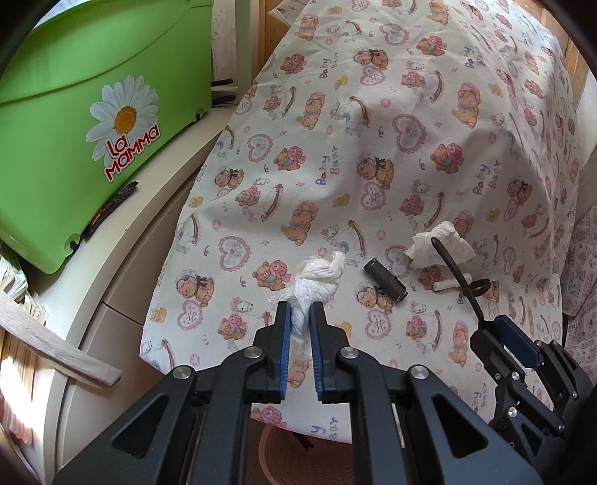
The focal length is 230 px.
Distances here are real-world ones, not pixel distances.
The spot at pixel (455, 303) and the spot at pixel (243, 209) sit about 245 mm from each other.
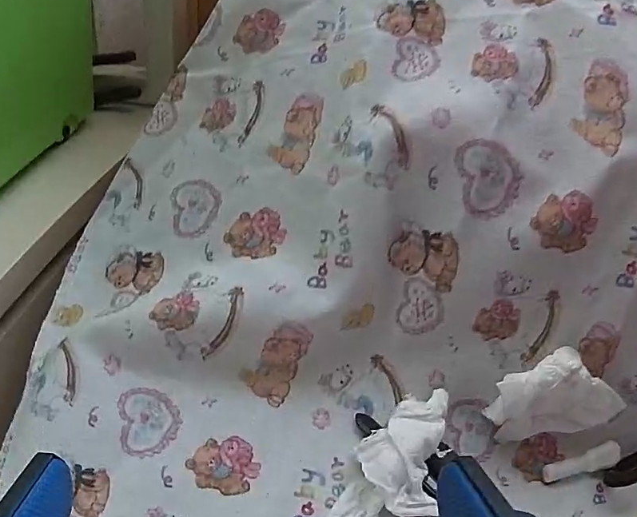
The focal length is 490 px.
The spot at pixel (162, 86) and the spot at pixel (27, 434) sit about 326 mm from each other.
